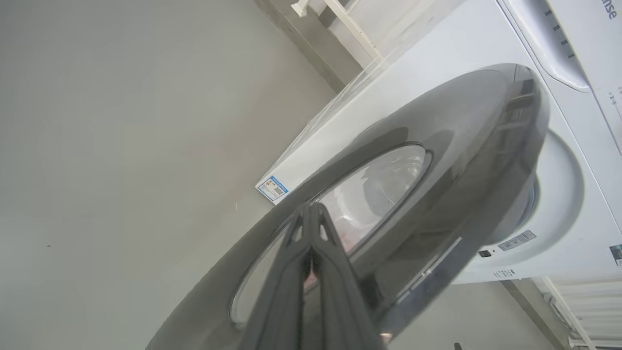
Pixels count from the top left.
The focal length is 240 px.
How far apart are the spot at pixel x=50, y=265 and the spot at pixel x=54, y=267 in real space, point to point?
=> 1.2 centimetres.
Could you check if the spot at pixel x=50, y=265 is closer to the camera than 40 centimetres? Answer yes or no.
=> No.
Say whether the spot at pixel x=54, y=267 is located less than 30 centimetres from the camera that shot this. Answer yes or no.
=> No.
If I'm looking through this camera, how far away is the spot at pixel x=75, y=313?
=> 47.2 centimetres.
